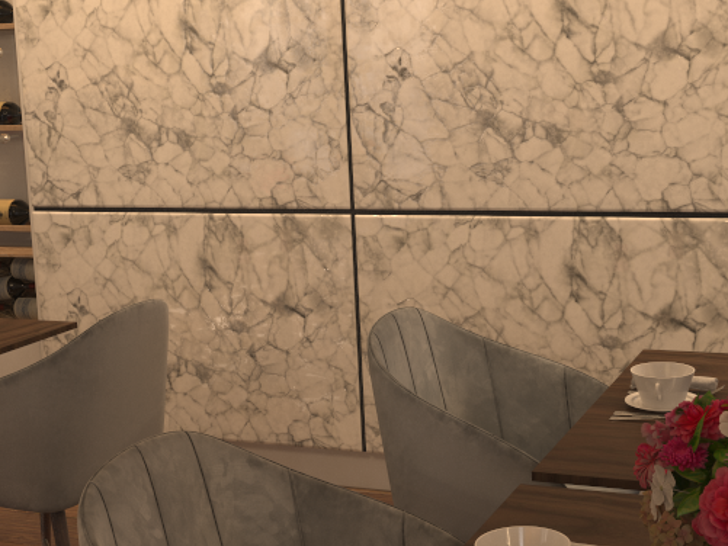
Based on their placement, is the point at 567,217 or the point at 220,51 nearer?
the point at 567,217

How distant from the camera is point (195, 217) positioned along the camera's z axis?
433cm

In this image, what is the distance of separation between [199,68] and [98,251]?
0.77 m

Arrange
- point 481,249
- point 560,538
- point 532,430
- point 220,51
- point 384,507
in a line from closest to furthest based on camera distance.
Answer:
point 560,538 → point 384,507 → point 532,430 → point 481,249 → point 220,51

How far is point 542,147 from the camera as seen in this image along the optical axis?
3.79 m

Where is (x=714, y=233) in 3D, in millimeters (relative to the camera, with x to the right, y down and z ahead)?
(1000, -114, 3631)

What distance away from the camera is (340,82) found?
158 inches

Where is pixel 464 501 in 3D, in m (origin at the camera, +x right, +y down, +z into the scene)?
(0.20, 0.44, 2.51)

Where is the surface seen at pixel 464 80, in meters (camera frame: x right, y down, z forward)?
(0.30, -0.58, 3.86)

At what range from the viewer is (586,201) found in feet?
12.4

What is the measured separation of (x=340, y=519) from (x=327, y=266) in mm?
2137

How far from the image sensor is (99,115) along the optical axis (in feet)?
14.5

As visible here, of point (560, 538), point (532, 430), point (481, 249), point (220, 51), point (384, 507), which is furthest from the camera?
point (220, 51)

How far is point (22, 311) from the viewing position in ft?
15.6

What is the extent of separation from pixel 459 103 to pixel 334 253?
65 centimetres

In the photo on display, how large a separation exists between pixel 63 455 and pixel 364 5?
1.74 m

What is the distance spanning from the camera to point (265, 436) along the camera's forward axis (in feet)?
14.3

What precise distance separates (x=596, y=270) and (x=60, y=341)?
198 cm

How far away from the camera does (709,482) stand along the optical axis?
145cm

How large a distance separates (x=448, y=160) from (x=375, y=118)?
10.7 inches

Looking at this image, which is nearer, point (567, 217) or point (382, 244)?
point (567, 217)

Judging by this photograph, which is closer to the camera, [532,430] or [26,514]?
[532,430]

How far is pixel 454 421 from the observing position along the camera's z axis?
247 centimetres
